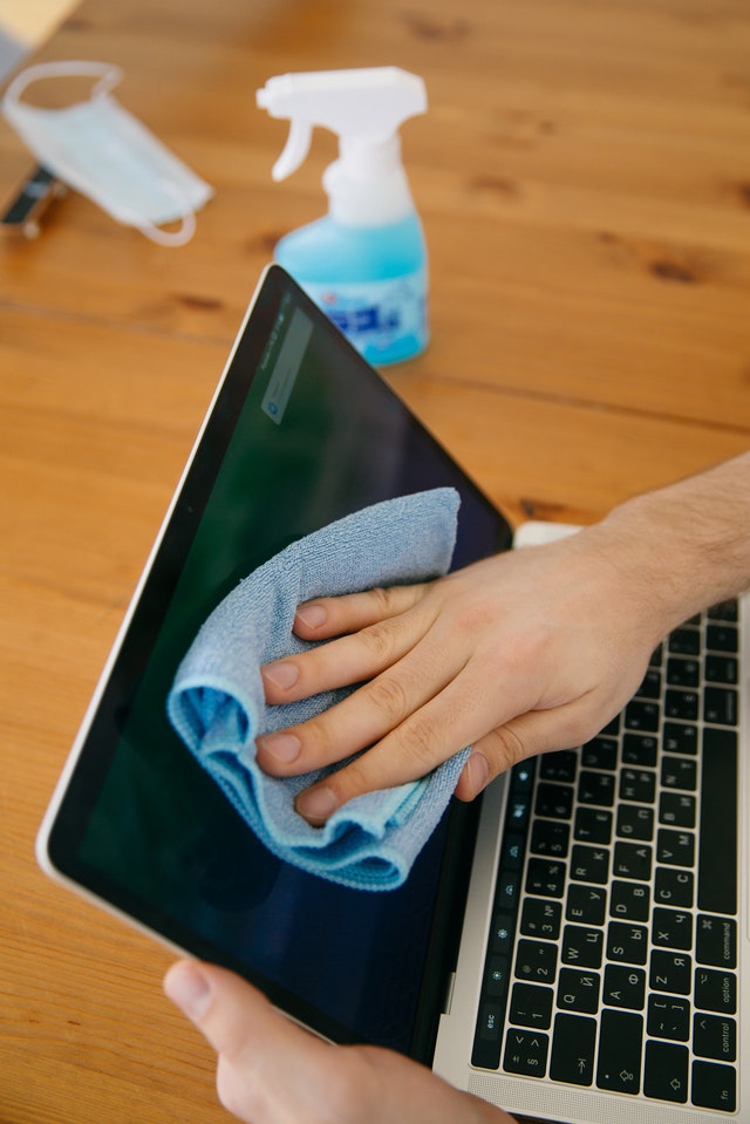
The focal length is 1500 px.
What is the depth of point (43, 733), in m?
0.824
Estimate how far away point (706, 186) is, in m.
1.054
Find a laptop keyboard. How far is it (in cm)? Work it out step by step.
Pixel: (627, 893)
Opposite edges: (588, 1083), (687, 622)
Span in the image = sqrt((687 - 588)^2 + (1083 - 622)^2) = 472 px
Physical span: about 23.4 cm
Depth = focal length * physical span / span in the image = 1500 * 23.4 / 472 = 74.4 cm
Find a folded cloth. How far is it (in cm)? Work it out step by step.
Pixel: (265, 639)
Opposite edges: (297, 864), (332, 523)
Span in the image = sqrt((332 - 297)^2 + (864 - 523)^2) = 343 px
Physical span: about 14.9 cm
Depth = focal length * physical span / span in the image = 1500 * 14.9 / 343 = 65.2 cm
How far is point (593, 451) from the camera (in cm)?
92.5
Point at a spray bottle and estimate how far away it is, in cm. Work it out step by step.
Pixel: (360, 205)
Opposite edges: (336, 72), (383, 362)
Span in the image = sqrt((383 - 336)^2 + (362 - 72)^2) = 294 px
Physical span: about 17.5 cm
Depth = focal length * physical span / span in the image = 1500 * 17.5 / 294 = 89.3 cm
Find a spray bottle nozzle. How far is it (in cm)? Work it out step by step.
Pixel: (341, 108)
Opposite edges: (272, 116), (424, 93)
Span in the image = sqrt((424 - 272)^2 + (116 - 93)^2) = 154 px
Physical span: about 8.7 cm
Depth = focal length * physical span / span in the image = 1500 * 8.7 / 154 = 84.7 cm
